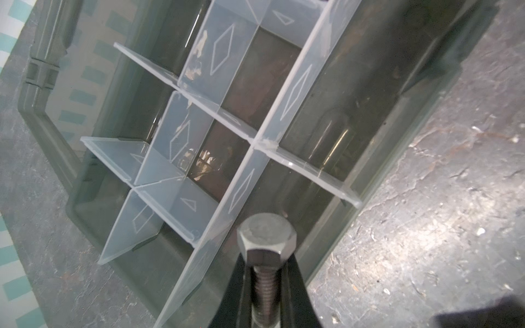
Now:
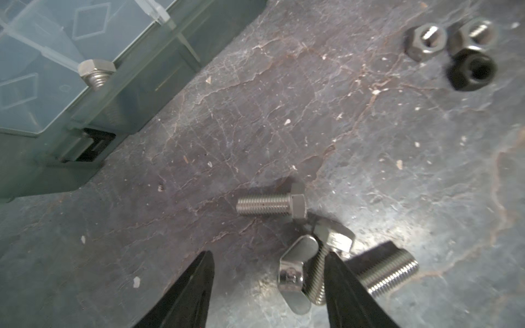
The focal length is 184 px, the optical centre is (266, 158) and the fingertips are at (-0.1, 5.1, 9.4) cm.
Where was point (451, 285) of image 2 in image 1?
out of view
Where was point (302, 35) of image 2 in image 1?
[470, 118]
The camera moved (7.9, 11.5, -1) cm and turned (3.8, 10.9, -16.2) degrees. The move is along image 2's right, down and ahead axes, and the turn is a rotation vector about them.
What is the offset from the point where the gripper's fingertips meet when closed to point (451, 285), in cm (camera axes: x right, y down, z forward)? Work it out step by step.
Match in image 1: out of view, so can't triangulate
Depth ~ 12.6 cm
Right of the camera ~ 12.8 cm
Down from the camera ~ 8.2 cm
From the fingertips = (right, down, depth) - fingertips = (12.8, 8.2, 12.6) - (-0.1, 5.1, 9.4) = (12.9, 3.1, 3.2) cm
Between the fingers? no
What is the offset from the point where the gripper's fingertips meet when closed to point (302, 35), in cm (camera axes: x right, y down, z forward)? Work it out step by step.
Match in image 1: (470, 118)
Lens distortion: small
With the camera's turn undone = (470, 118) rotated by (-3.8, -10.9, 16.2) degrees = (406, 180)
Disparity in y = 180 - 35 = 145 px
Pixels from centre = 180 - 158 = 22 px
Depth = (focal length * move down - pixels from centre * move ahead) / disparity = (184 * 11.5 - 22 * (-1)) / 145 = (2116 - (-22)) / 145 = 2138 / 145 = 14.7 cm
Right of the camera ~ 2.9 cm
Down from the camera ~ -9.2 cm
From the fingertips = (right, down, depth) - fingertips = (2.9, -9.2, 14.7) - (-0.1, 5.1, 9.4) = (3.0, -14.3, 5.3) cm
Between the fingers? no
